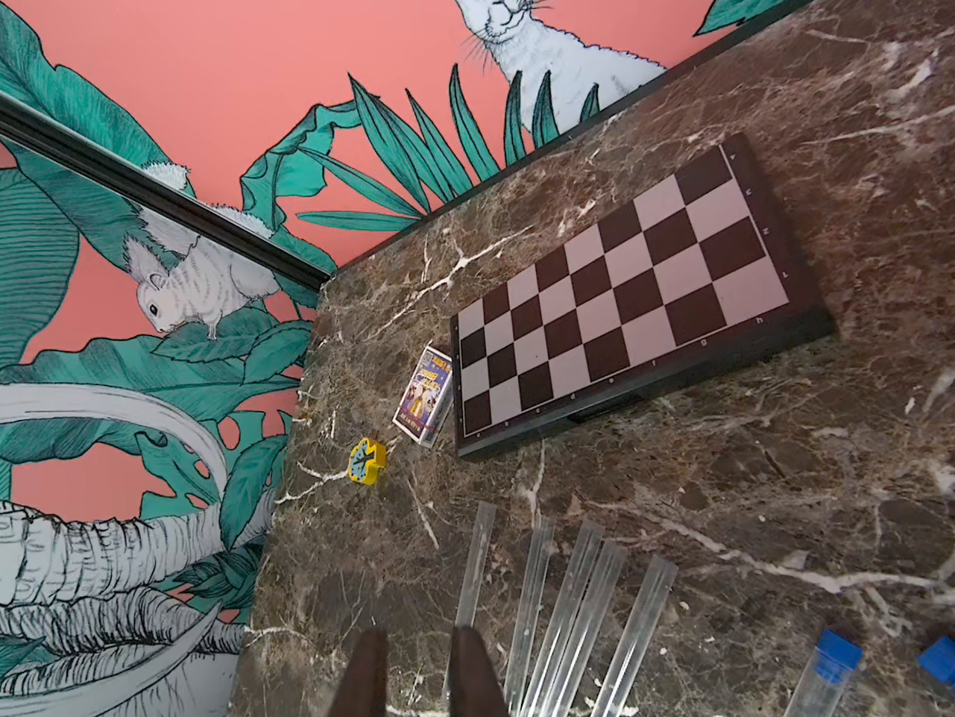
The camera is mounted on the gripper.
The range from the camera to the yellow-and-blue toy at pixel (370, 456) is 57.8 cm.
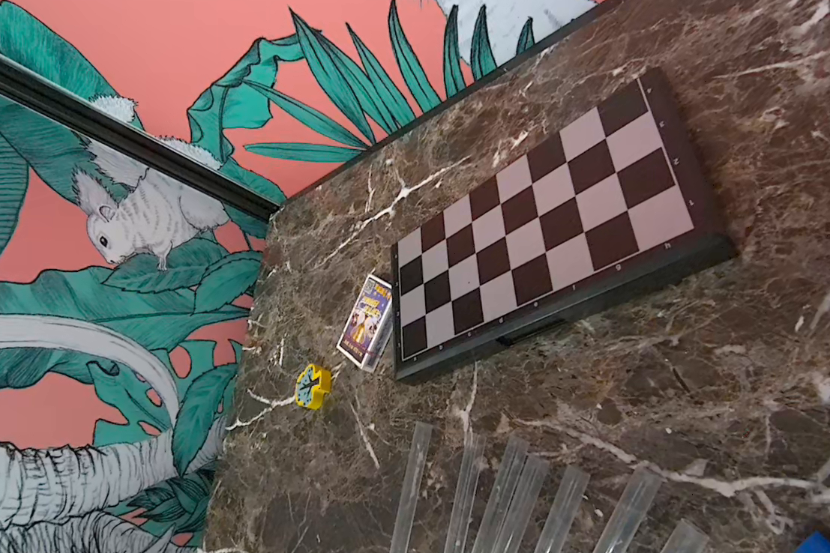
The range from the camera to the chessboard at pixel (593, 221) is 36.3 cm.
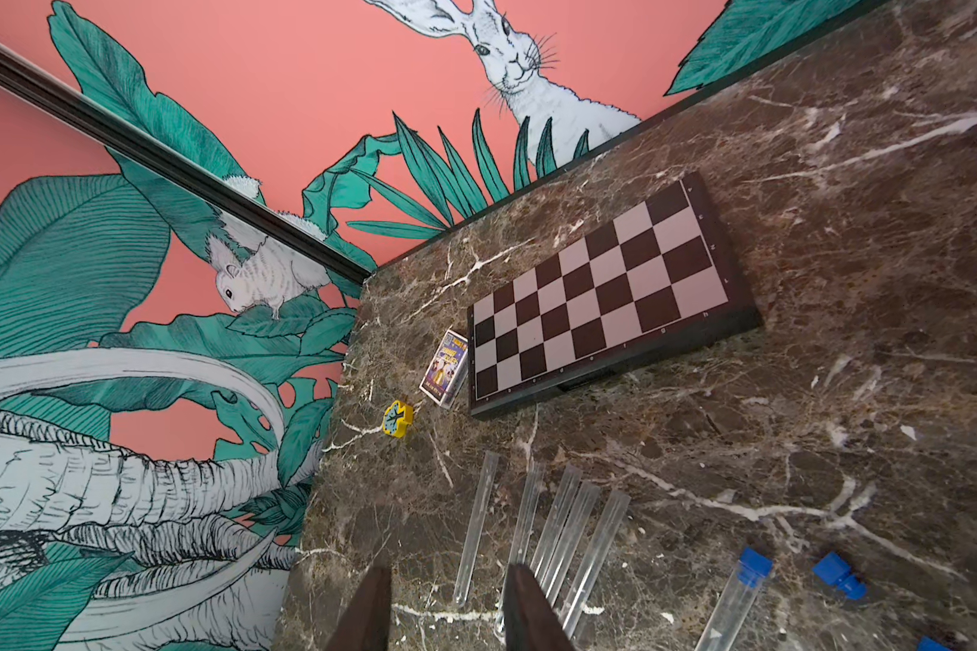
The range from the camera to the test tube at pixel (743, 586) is 26.3 cm.
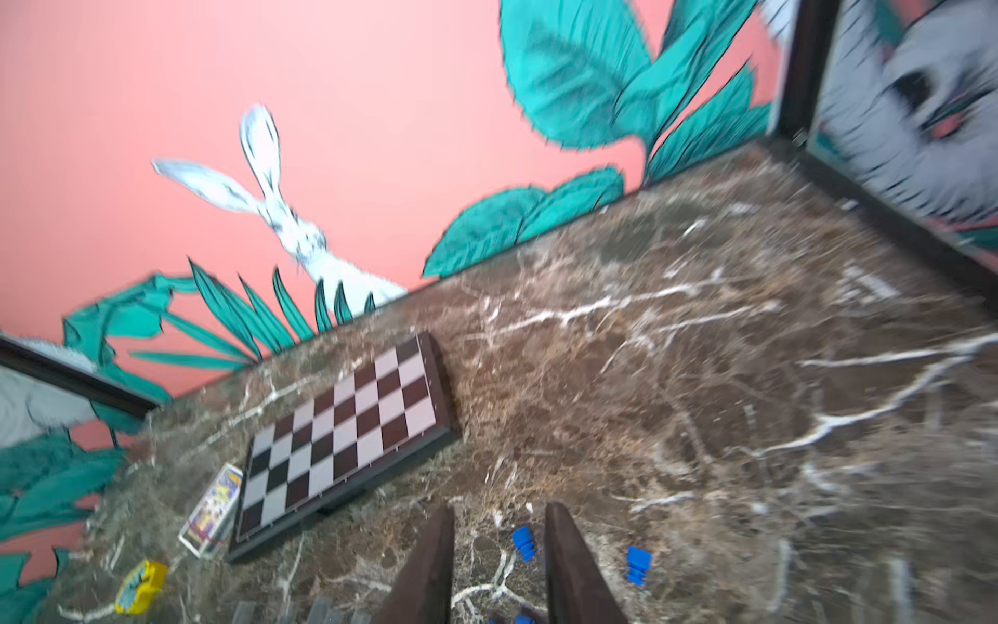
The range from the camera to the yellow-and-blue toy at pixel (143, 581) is 42.3 cm.
